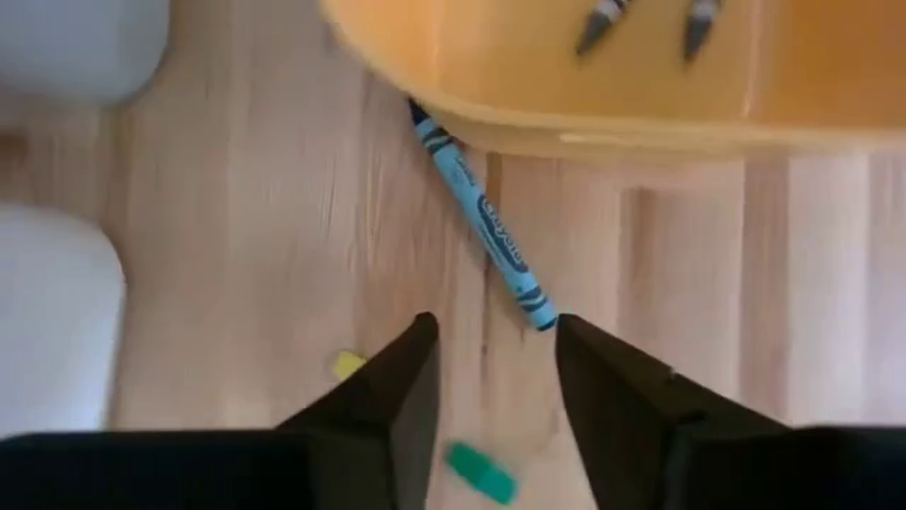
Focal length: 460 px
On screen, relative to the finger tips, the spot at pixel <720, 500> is lower.
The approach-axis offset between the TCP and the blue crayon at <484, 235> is 1.8 in.
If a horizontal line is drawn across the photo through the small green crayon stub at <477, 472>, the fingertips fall above it.
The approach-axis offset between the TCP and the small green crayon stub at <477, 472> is 0.9 in.
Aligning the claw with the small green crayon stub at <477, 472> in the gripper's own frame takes 0.2 in left and 2.6 in down.
